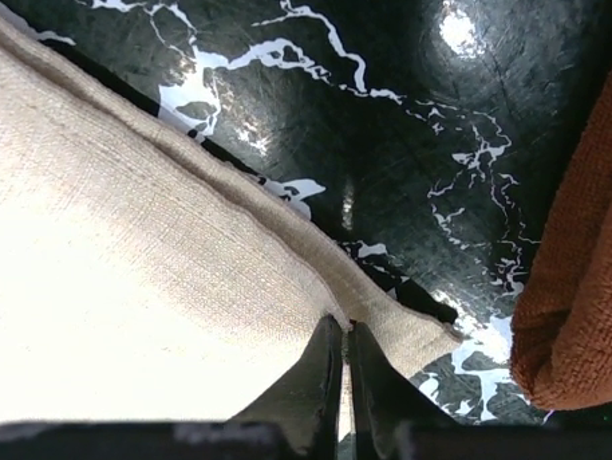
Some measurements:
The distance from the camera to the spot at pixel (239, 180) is five inches.
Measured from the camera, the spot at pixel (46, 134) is five inches away.
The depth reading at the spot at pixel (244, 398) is seven inches.
